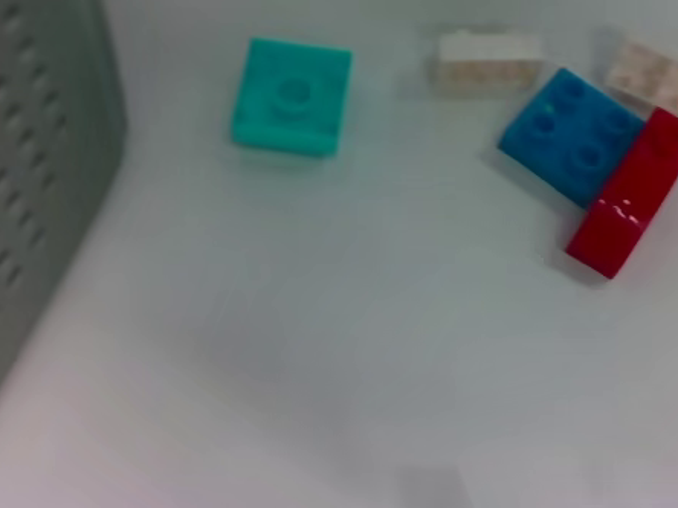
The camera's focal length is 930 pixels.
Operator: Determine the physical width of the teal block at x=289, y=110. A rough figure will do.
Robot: 0.03 meters.
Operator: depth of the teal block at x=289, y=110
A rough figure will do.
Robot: 0.27 meters.
